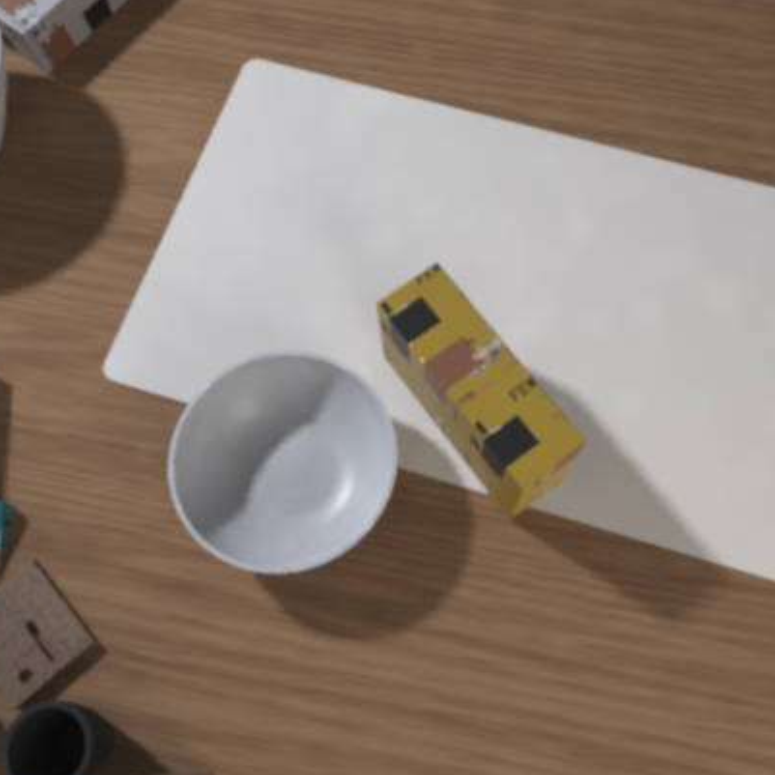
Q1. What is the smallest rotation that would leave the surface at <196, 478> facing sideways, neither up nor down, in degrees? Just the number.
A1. 31

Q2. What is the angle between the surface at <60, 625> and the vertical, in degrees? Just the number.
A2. 90

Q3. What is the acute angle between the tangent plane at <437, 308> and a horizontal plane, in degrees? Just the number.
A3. 0

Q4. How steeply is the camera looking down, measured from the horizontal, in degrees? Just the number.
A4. 70

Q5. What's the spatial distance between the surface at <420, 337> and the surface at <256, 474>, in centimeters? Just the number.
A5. 15

